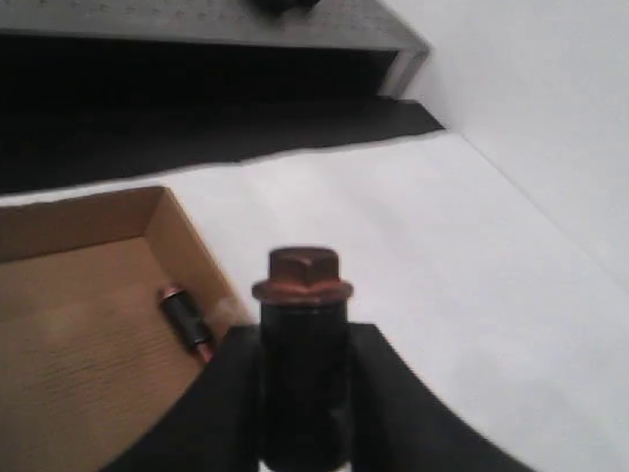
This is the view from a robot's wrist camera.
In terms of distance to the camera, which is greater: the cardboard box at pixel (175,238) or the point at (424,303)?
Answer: the point at (424,303)
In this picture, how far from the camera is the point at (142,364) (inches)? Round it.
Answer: 14 in
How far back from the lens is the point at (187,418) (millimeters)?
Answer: 82 mm
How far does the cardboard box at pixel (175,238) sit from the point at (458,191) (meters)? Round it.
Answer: 0.41 m
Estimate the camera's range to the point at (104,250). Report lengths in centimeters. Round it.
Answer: 41 cm
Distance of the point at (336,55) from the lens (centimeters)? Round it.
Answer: 68 cm
